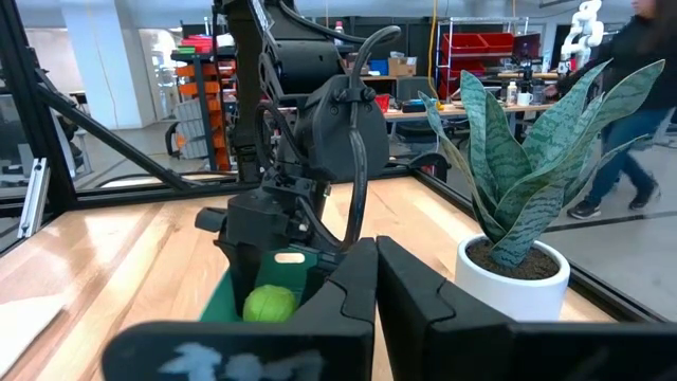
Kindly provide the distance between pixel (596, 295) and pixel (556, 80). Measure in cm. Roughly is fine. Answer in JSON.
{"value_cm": 329}
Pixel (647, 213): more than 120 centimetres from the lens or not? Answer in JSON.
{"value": true}
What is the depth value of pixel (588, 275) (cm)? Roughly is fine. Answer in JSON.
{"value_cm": 38}
